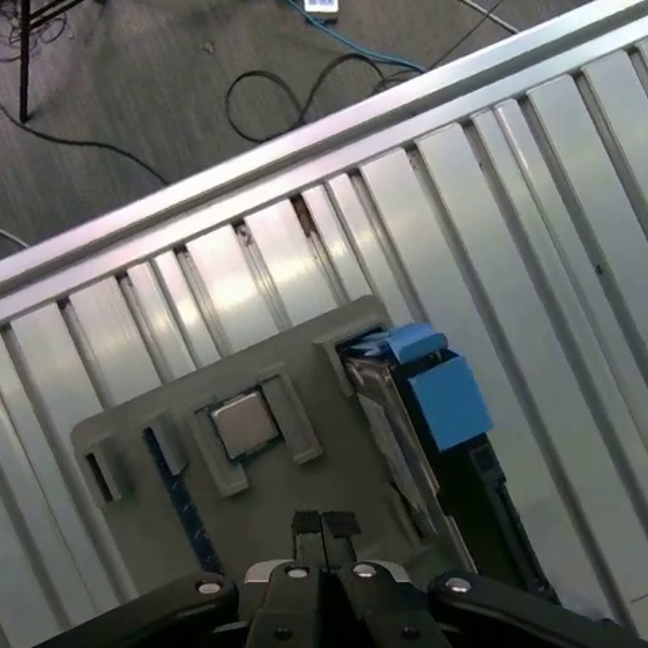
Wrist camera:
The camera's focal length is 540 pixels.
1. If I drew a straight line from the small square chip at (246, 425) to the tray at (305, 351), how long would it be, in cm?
approx 5.7 centimetres
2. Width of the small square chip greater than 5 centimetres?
No.
